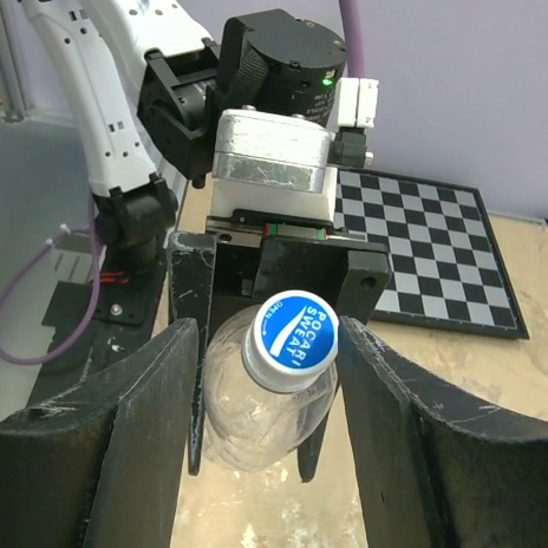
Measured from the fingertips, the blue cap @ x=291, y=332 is 0.3 inches away.
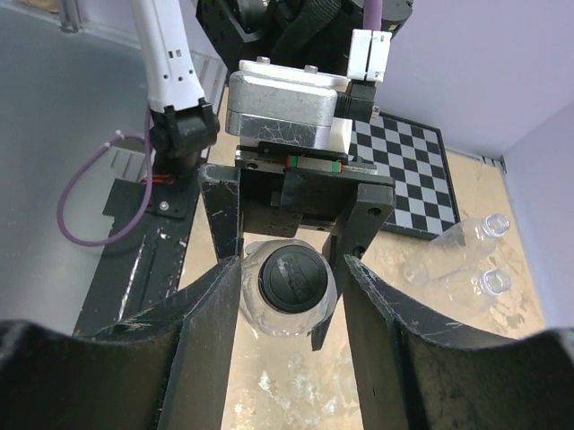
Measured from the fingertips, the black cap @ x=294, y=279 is 0.3 inches away.
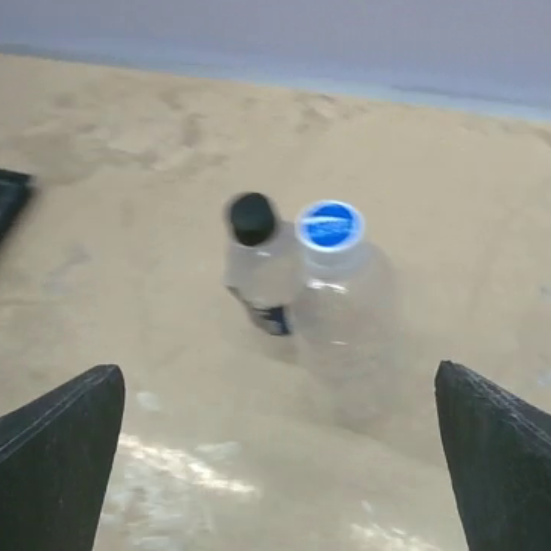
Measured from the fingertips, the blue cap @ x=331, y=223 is 5.4 inches away.
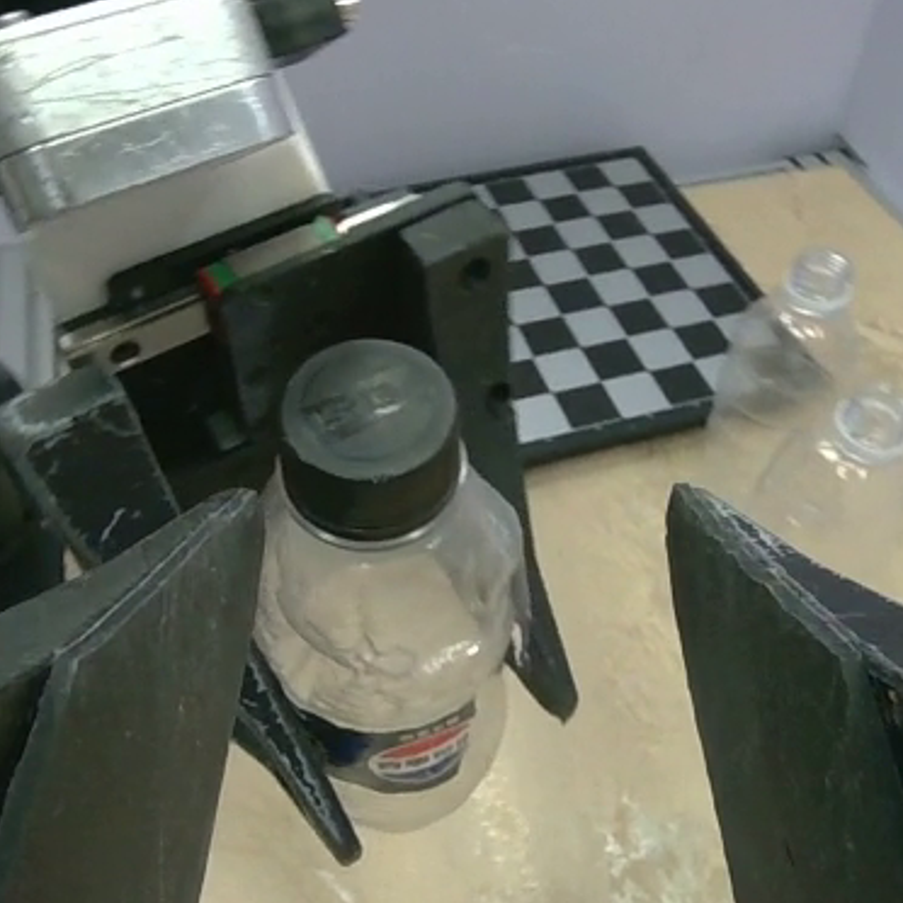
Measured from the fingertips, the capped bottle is 1.8 inches away.
